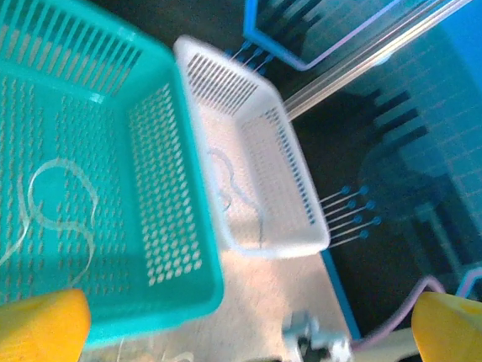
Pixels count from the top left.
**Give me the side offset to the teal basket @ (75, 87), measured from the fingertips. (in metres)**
Roughly 0.231m left for the teal basket @ (75, 87).

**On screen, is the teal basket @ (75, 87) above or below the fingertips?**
The teal basket @ (75, 87) appears above the fingertips in the photo.

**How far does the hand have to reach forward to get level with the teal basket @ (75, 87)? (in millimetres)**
Estimated 369mm.

